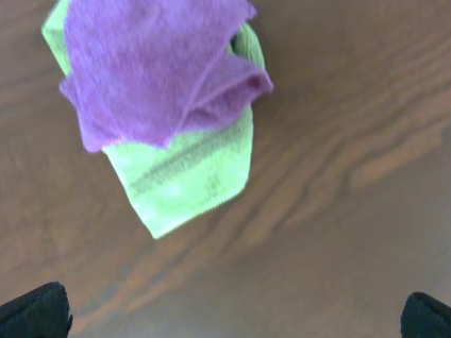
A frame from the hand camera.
**Question:** how far is the lime-green cloth near [181, 179] off the gripper centerline, left or right?
**Answer:** left: 1.9 inches

**Question:** Tell me how far the end effector's fingertips are from the purple cloth near [157, 85].
**Answer:** 8.9 inches

**Question:** Along the direction of approach, how far does the lime-green cloth near [181, 179] lie ahead of the tips?
**Answer:** 8.0 inches

